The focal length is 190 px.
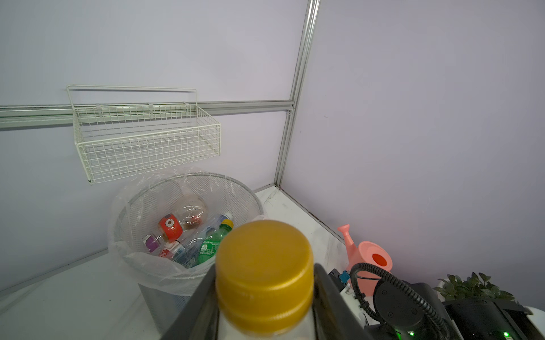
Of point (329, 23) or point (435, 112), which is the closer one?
point (435, 112)

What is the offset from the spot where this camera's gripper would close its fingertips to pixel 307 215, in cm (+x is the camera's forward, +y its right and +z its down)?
(74.9, 17.7, 14.9)

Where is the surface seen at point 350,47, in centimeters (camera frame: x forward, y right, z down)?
(64.3, 27.8, -37.5)

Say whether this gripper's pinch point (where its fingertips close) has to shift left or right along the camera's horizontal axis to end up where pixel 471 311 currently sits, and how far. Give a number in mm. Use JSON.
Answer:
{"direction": "right", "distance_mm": 268}

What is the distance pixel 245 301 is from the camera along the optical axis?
0.203 ft

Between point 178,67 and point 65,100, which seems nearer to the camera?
point 65,100

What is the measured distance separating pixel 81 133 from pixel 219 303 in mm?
536

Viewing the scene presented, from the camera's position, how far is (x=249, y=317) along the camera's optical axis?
0.204 ft

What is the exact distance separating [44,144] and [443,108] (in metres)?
0.951

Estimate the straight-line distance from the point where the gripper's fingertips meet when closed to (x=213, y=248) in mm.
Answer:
338

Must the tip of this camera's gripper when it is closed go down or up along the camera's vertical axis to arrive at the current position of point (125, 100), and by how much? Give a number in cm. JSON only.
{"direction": "up", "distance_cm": 20.0}

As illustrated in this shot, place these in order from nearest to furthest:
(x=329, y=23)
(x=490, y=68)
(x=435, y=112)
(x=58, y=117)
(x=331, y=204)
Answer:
(x=58, y=117), (x=490, y=68), (x=435, y=112), (x=329, y=23), (x=331, y=204)

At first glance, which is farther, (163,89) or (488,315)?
(163,89)

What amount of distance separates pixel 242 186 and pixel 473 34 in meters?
0.634

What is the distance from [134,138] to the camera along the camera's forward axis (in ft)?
1.649

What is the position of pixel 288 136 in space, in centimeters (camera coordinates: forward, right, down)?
(90.9, 9.7, -13.6)

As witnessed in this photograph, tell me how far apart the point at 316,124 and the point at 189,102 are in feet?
1.626

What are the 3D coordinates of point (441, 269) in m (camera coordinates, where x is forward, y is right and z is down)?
(0.588, 0.534, 0.294)

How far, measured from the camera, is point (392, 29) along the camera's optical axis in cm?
55.0

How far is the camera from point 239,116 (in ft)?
2.316

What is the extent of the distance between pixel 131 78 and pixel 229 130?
31.6cm

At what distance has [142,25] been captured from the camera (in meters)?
0.423

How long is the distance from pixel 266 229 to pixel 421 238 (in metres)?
0.744

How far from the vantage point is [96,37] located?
386 millimetres

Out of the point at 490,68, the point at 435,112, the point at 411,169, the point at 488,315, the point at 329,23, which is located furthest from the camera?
the point at 329,23

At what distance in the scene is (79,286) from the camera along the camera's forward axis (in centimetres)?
48.6

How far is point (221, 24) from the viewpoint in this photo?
528 mm
